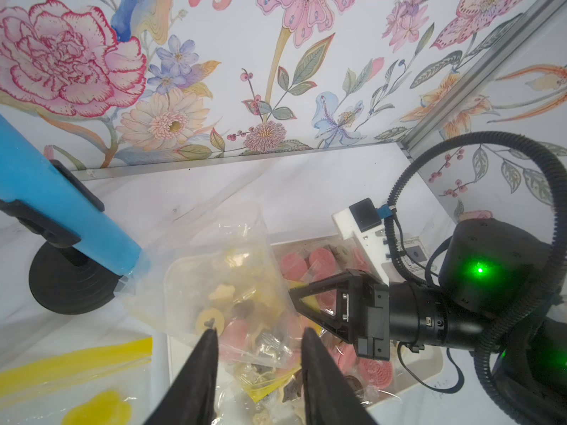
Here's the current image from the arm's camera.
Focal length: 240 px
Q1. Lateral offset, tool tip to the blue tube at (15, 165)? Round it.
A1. Roughly 14 centimeters left.

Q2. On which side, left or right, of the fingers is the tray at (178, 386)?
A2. Left, that's it.

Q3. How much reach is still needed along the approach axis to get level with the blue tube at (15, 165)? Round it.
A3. 7 centimeters forward.

